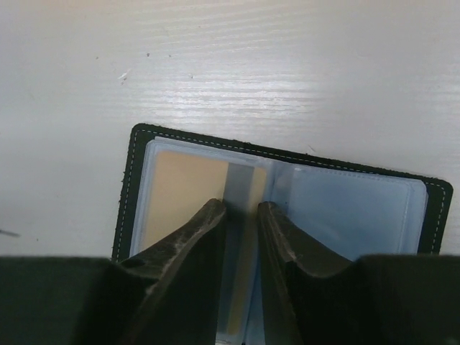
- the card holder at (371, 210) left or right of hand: Right
